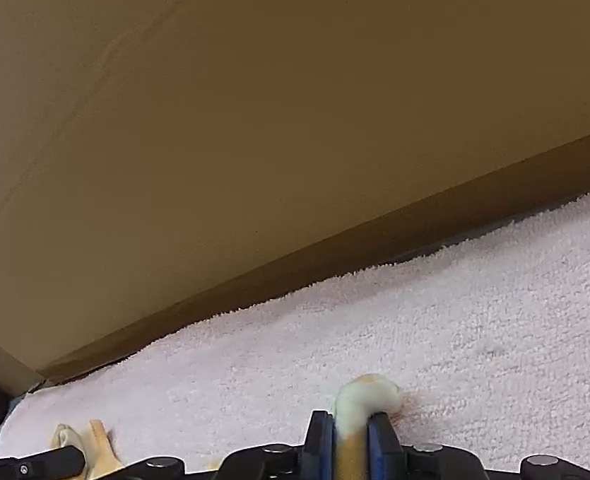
1. Which is nearer to the camera, would you say: the garment @ [368, 393] or the spot at pixel [449, 90]? Tell me briefly.
the garment @ [368, 393]
2. Estimate, in the real 3D scene, the distance from the spot at pixel [366, 143] to the garment @ [368, 393]. [centimeters] Tell me briefly.
Best guess: 12.1 cm.
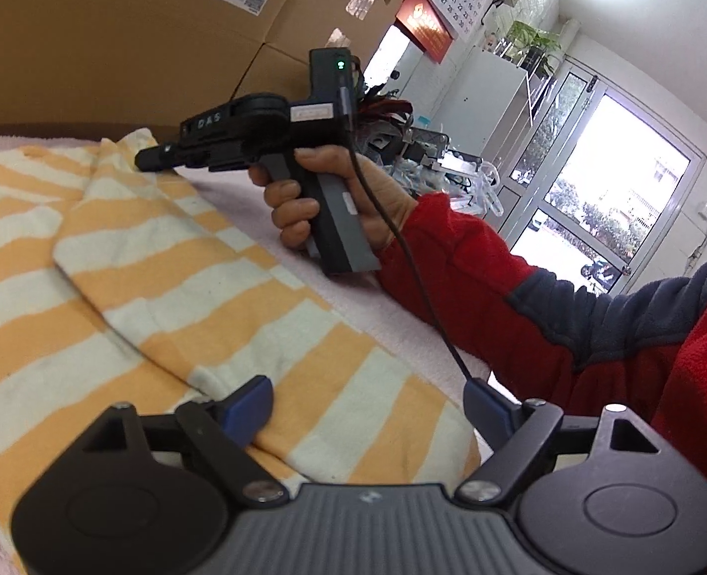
3. Which is nearer to the camera, would you say: the orange-and-cream striped garment @ [128, 280] or the spot at pixel [262, 475]? Tell me briefly.
the spot at pixel [262, 475]
4. Estimate, in the real 3D scene, the distance from the spot at pixel [264, 37] to the spot at pixel [564, 18]. [centimeters] Tell me briefly.
Best guess: 213.2 cm.
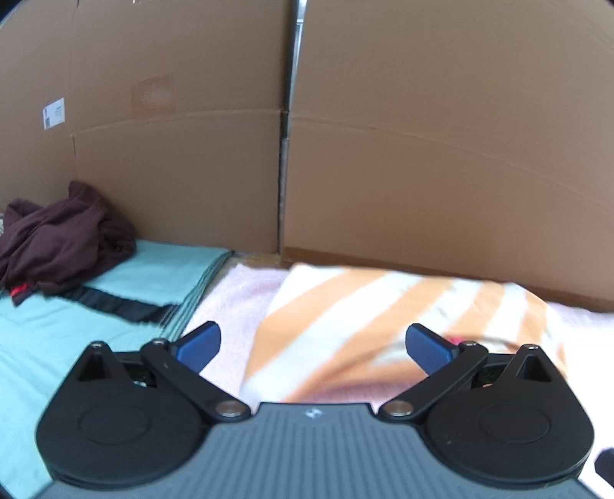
5. Estimate, in the real 3D scene, the distance from the spot at pixel [387, 64] to the folded orange-and-white striped garment @ [383, 314]. [centimeters] Tell me briefly.
Best guess: 21.1 cm.
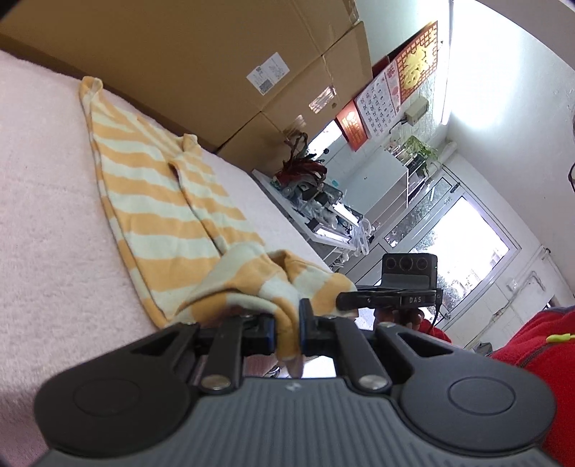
6. Estimate, in the real 3D scene, the distance from the spot at pixel [174, 191] to the spot at pixel [368, 261]. [centimeters] Tell me briefly.
Best guess: 220.5 cm.
